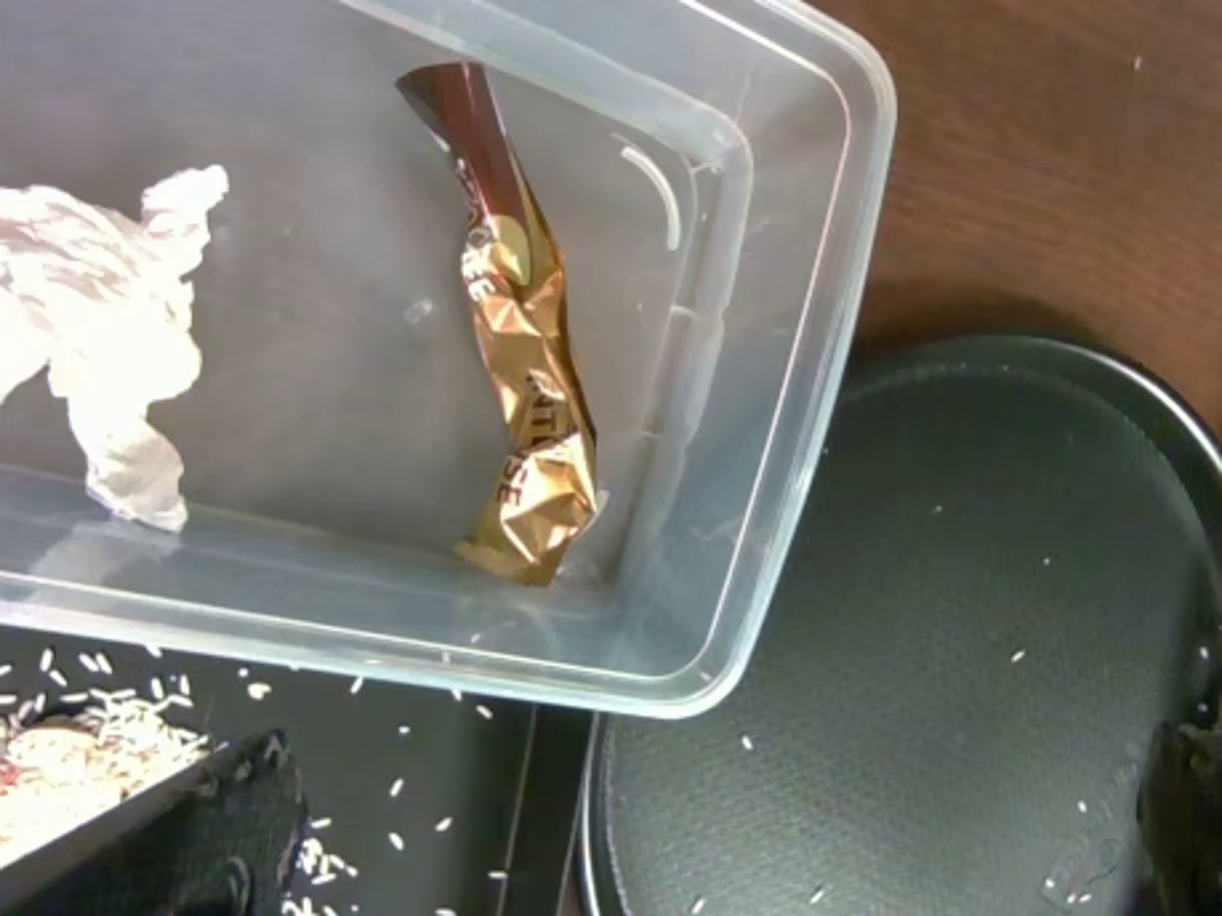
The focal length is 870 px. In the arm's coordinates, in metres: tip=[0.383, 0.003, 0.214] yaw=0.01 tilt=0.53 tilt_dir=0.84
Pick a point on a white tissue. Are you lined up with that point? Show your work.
White tissue: at (49, 288)
Where the gripper would land: (498, 526)
Gap right in the picture ≈ -0.110 m
Gap up in the picture ≈ 0.066 m
Picture right, in the arm's axes = (cos(yaw), sin(yaw)) = (cos(0.01), sin(0.01)) = (1.000, 0.010)
Picture up, in the arm's axes = (-sin(yaw), cos(yaw)) = (-0.010, 1.000)
Move = gap right · picture right + gap up · picture up = -0.110 · (1.000, 0.010) + 0.066 · (-0.010, 1.000) = (-0.111, 0.065) m
New position = tip + move = (0.383, 0.003) + (-0.111, 0.065) = (0.272, 0.068) m
Length of the move = √((-0.111)² + 0.065²) = 0.129 m
Lined up (within 0.02 m)? 0.129 ≥ 0.02, so no
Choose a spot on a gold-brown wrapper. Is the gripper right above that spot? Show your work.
Gold-brown wrapper: at (541, 509)
Where the gripper would land: (498, 526)
Gap right in the picture ≈ 0.013 m
Gap up in the picture ≈ 0.005 m
Picture right, in the arm's axes = (cos(yaw), sin(yaw)) = (cos(0.01), sin(0.01)) = (1.000, 0.010)
Picture up, in the arm's axes = (-sin(yaw), cos(yaw)) = (-0.010, 1.000)
Move = gap right · picture right + gap up · picture up = 0.013 · (1.000, 0.010) + 0.005 · (-0.010, 1.000) = (0.013, 0.005) m
New position = tip + move = (0.383, 0.003) + (0.013, 0.005) = (0.396, 0.008) m
Length of the move = √(0.013² + 0.005²) = 0.014 m
Lined up (within 0.02 m)? 0.014 < 0.02, so yes
